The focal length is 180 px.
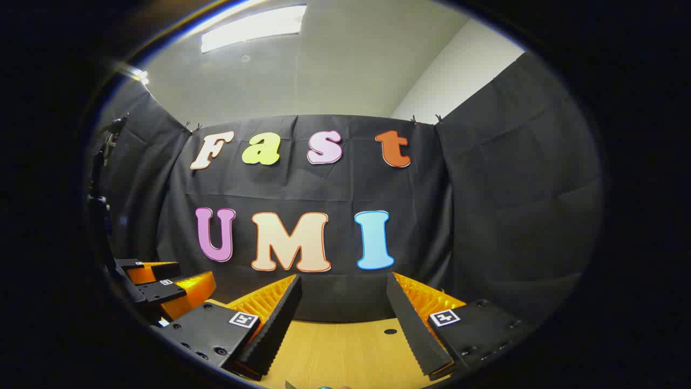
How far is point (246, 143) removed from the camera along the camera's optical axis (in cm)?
88.9

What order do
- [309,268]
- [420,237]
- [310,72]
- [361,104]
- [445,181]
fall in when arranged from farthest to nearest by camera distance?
[361,104] > [310,72] > [445,181] > [420,237] > [309,268]

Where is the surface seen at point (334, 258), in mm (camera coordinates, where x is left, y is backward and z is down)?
(47, -727, 324)

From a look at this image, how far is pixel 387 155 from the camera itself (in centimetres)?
94.3

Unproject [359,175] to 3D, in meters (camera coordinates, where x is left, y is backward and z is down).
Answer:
(-0.071, -0.887, -0.111)

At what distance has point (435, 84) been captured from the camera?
131.7 cm

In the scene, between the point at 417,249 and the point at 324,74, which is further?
the point at 324,74

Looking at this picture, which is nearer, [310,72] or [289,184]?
[289,184]

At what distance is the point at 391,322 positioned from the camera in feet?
2.067

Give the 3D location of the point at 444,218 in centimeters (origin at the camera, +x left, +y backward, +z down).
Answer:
(-54.4, -83.2, 14.8)

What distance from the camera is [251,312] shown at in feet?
0.239

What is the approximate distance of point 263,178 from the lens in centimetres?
81.8

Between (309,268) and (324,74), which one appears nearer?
(309,268)

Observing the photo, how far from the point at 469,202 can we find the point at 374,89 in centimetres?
206.6

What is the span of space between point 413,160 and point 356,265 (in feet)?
2.361

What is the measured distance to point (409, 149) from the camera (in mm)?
974

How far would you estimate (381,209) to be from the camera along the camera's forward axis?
829mm

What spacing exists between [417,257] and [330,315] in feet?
1.751

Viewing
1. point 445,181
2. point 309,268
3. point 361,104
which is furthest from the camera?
point 361,104

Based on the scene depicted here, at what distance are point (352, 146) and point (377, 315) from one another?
1.030 meters

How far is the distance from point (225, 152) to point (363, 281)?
1110 millimetres

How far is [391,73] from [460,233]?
2148 mm

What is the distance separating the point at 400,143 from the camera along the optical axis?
98.1cm
